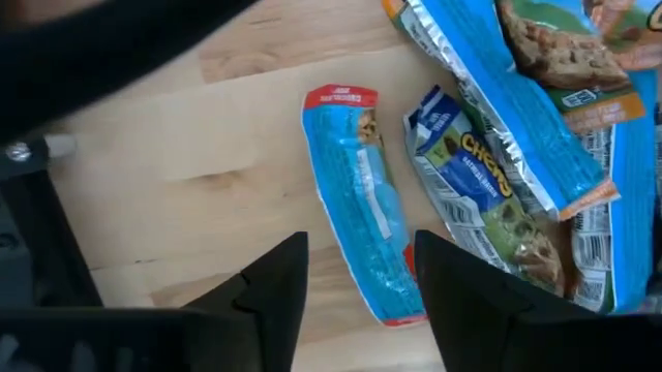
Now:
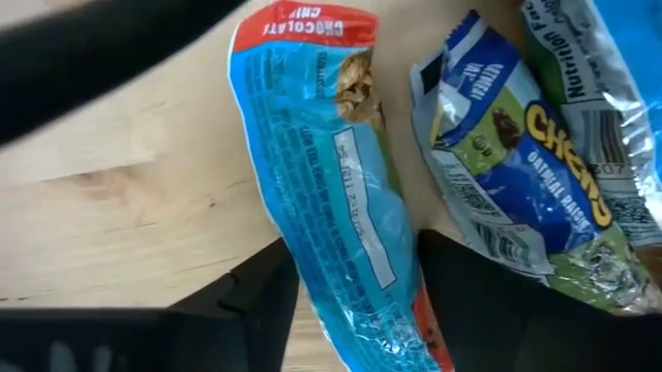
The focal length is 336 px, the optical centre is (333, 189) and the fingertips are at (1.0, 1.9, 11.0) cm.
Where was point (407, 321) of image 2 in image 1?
[400, 262]
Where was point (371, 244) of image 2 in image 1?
[377, 212]
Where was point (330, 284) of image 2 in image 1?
[354, 236]
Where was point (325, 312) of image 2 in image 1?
[351, 256]
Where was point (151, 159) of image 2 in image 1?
[250, 166]
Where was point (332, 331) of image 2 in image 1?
[355, 270]
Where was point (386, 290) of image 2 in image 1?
[387, 241]
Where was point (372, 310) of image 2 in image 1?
[379, 252]
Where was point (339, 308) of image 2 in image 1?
[359, 251]
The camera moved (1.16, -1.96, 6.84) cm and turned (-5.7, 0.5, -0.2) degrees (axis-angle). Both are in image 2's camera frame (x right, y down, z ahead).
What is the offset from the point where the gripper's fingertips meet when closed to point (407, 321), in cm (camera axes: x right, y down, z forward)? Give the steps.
In image 1: (400, 262)
Lens distortion: small
Corrected for the turn = (400, 262) rotated by (5.7, -0.5, 0.2) degrees = (396, 228)
Disparity in y = 228 - 321 = -93 px
Pixels from centre = 228 - 189 = 39 px
Depth = (focal length × move down - pixels from centre × move ahead) / disparity = (336 × (-1.96) - 39 × 6.84) / (-93) = (-658.56 - 266.76) / (-93) = -925.32 / (-93) = 9.9 cm
Right of the camera = (x - centre x) × depth / focal length = (407 - 333) × 9.9 / 336 = 2.2 cm
Down from the camera = (y - centre y) × depth / focal length = (321 - 189) × 9.9 / 336 = 3.9 cm
Offset = (right, down, depth) - fingertips = (2.2, 3.9, 9.9) - (1.0, 1.9, 11.0) = (1.2, 2.0, -1.1) cm
Between the fingers? maybe
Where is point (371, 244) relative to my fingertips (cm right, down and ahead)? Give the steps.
In image 1: (377, 212)
Lens distortion: small
Corrected for the turn = (377, 212) rotated by (5.7, -0.5, 0.2) degrees = (374, 179)
Disparity in y = 179 - 244 = -65 px
Pixels from centre = 179 - 189 = -10 px
Depth = (focal length × move down - pixels from centre × move ahead) / disparity = (336 × (-1.96) - (-10) × 6.84) / (-65) = (-658.56 - (-68.4)) / (-65) = -590.16 / (-65) = 9.1 cm
Right of the camera = (x - centre x) × depth / focal length = (371 - 333) × 9.1 / 336 = 1.0 cm
Down from the camera = (y - centre y) × depth / focal length = (244 - 189) × 9.1 / 336 = 1.5 cm
Offset = (right, down, depth) - fingertips = (1.0, 1.5, 9.1) - (1.0, 1.9, 11.0) = (0.0, -0.4, -1.9) cm
Between the fingers? maybe
